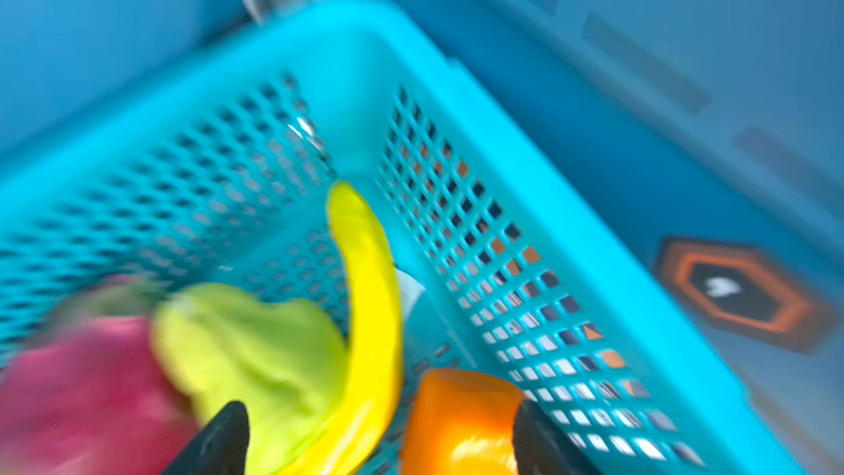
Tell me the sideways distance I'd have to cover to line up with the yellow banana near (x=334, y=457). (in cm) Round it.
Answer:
Something like 2 centimeters to the left.
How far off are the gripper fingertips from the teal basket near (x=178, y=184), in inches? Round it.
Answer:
About 5 inches from the teal basket near (x=178, y=184).
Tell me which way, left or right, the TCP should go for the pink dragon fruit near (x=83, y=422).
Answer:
Left, that's it.
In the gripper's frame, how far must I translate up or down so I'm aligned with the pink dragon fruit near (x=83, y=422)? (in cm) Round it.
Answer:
Go 4 centimeters down.
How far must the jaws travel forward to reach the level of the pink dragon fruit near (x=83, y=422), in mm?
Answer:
That'd be 25 millimeters.
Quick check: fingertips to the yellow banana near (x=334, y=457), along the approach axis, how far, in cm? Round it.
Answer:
Approximately 4 centimeters.
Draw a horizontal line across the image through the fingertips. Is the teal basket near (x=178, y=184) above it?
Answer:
Yes.
